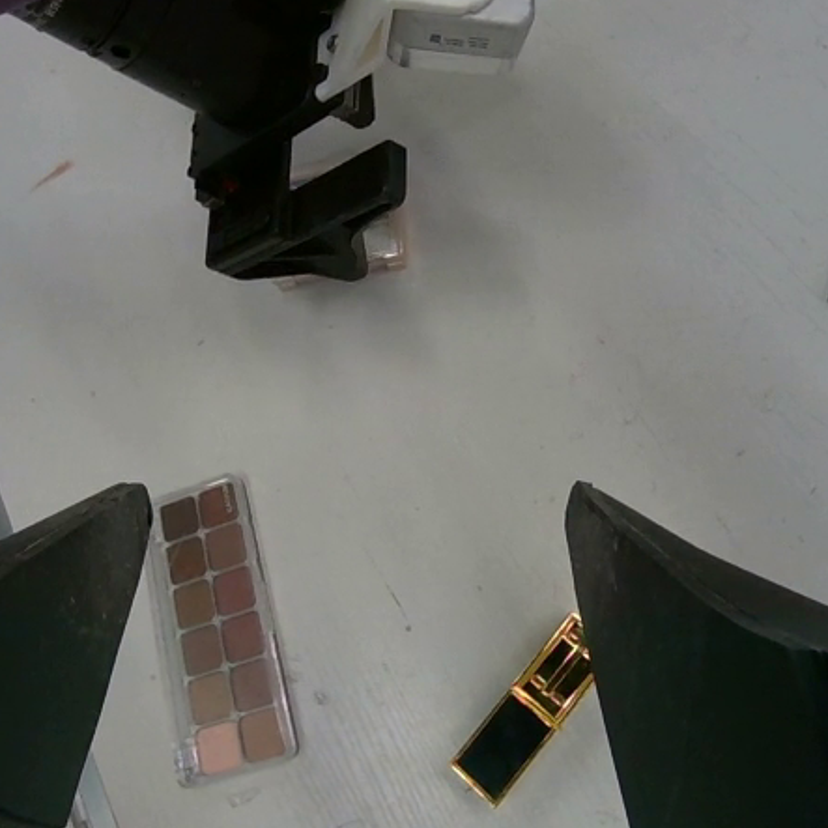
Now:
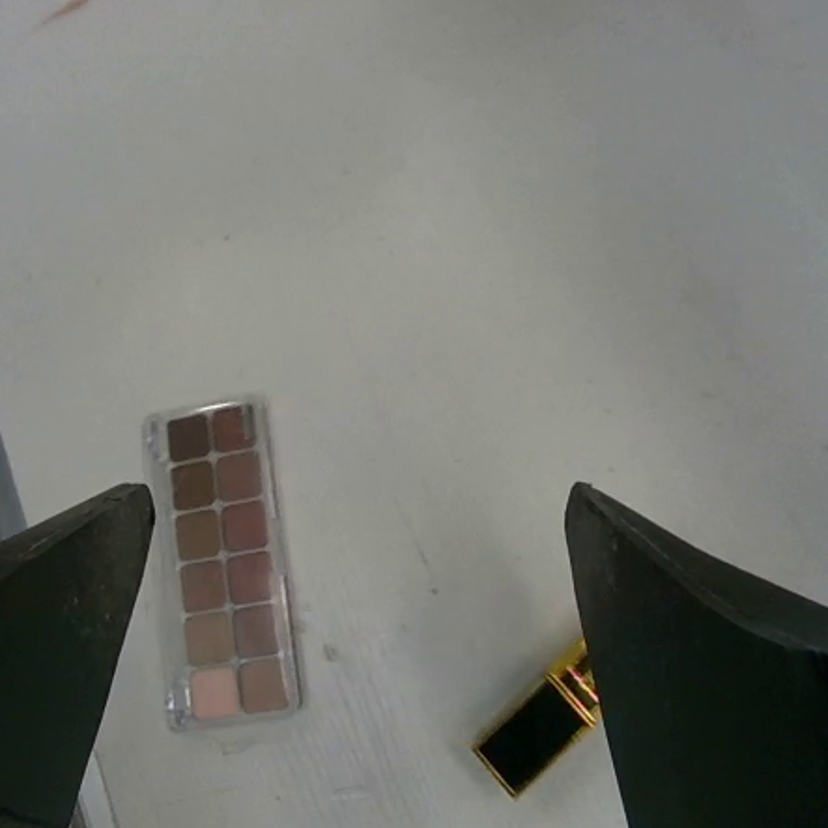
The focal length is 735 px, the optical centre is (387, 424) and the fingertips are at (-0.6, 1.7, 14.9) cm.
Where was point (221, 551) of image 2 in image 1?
[215, 616]
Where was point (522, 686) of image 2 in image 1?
[493, 703]
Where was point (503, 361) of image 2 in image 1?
[449, 417]
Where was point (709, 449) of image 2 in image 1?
[636, 469]
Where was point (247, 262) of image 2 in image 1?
[220, 361]
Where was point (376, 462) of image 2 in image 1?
[346, 519]
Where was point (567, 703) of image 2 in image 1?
[531, 711]
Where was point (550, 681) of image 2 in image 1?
[512, 694]
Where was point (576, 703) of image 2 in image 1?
[540, 710]
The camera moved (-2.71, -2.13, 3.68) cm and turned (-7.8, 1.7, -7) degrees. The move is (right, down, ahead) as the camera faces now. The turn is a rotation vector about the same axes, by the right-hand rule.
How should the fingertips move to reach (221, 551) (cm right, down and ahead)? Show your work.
Match in image 1: (215, 616)
Lens distortion: small
With the camera's turn undone = (215, 616) rotated by (7.8, -1.7, 7) degrees = (180, 490)
Parallax in y = 490 - 551 = -61 px
Pixels from centre = 490 - 424 = 66 px
Depth = (focal length * move down - pixels from centre * move ahead) / parallax = (735 * (-2.13) - 66 * 3.68) / (-61) = (-1565.55 - 242.88) / (-61) = -1808.43 / (-61) = 29.6 cm
Right of the camera = (x - centre x) * depth / focal length = (221 - 387) * 29.6 / 735 = -6.7 cm
Down from the camera = (y - centre y) * depth / focal length = (551 - 424) * 29.6 / 735 = 5.1 cm
From the fingertips = (right, down, depth) - fingertips = (-6.7, 5.1, 29.6) - (-0.6, 1.7, 14.9) = (-6.1, 3.4, 14.7) cm
Between the fingers? no
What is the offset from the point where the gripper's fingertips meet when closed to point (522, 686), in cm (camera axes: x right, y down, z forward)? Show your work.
Match in image 1: (493, 703)
Lens distortion: small
With the camera's turn undone = (493, 703) rotated by (7.8, -1.7, 7) degrees = (440, 602)
Parallax in y = 602 - 686 = -84 px
Pixels from centre = 602 - 424 = 178 px
Depth = (focal length * move down - pixels from centre * move ahead) / parallax = (735 * (-2.13) - 178 * 3.68) / (-84) = (-1565.55 - 655.04) / (-84) = -2220.59 / (-84) = 26.4 cm
Right of the camera = (x - centre x) * depth / focal length = (522 - 387) * 26.4 / 735 = 4.8 cm
Down from the camera = (y - centre y) * depth / focal length = (686 - 424) * 26.4 / 735 = 9.4 cm
From the fingertips = (right, down, depth) - fingertips = (4.8, 9.4, 26.4) - (-0.6, 1.7, 14.9) = (5.4, 7.7, 11.5) cm
Between the fingers? no
